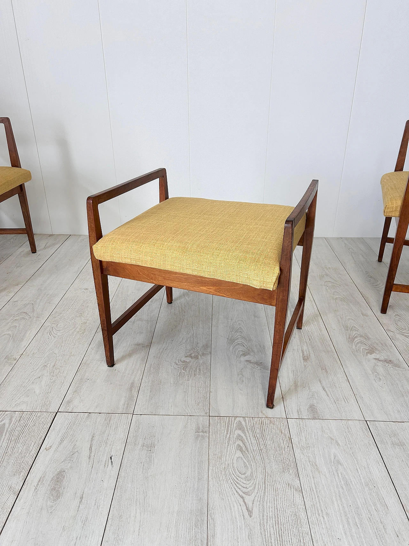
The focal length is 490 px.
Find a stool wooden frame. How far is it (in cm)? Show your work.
Location: (204, 281)
Edge pixels: (91, 260), (306, 287)
Size in pixels = sqrt((306 - 91)^2 + (287 - 260)^2) = 217 px
True size: about 58.0 cm
Depth = focal length * true size / size in pixels = 490 * 58.0 / 217 = 131.0 cm
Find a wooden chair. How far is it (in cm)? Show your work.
Location: (204, 255)
Edge pixels: (90, 246), (309, 264)
Size in pixels = sqrt((309 - 90)^2 + (264 - 246)^2) = 220 px
True size: about 57.9 cm
Depth = focal length * true size / size in pixels = 490 * 57.9 / 220 = 129.0 cm
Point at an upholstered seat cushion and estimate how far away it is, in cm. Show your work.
Location: (204, 240)
Edge pixels: (94, 244), (297, 241)
Size in pixels = sqrt((297 - 94)^2 + (244 - 241)^2) = 203 px
True size: about 53.2 cm
Depth = focal length * true size / size in pixels = 490 * 53.2 / 203 = 128.4 cm
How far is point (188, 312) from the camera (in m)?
1.798
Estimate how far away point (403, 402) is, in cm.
135.4
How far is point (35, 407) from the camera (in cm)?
134.1
